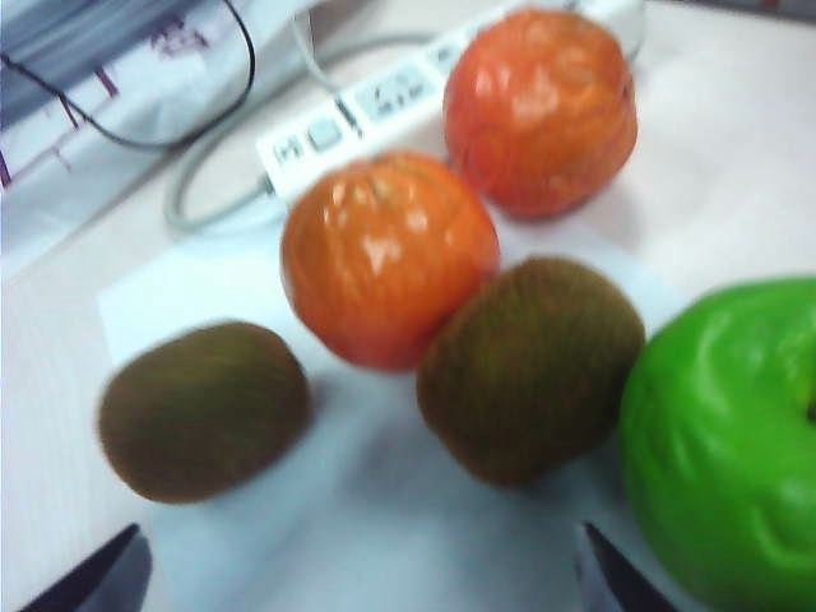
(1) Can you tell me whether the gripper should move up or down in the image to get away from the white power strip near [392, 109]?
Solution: down
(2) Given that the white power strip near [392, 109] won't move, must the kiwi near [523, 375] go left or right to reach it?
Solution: left
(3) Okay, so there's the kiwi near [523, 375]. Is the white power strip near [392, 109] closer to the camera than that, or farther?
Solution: farther
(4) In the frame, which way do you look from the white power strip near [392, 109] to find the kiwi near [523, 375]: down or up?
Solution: down
